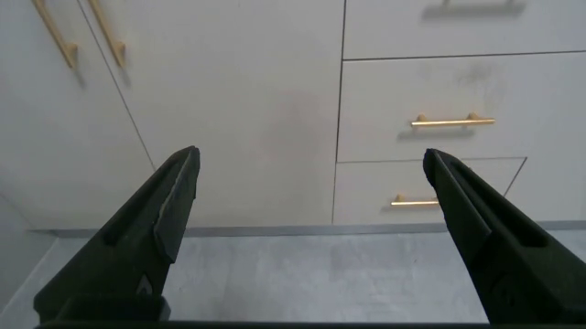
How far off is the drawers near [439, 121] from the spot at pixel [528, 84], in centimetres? 14.9
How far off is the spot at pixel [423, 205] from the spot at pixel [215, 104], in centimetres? 49.3
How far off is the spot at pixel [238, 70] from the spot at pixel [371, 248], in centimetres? 55.8
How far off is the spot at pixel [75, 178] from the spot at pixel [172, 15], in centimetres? 46.0
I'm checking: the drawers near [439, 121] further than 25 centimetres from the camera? Yep
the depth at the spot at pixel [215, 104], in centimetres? 53.4
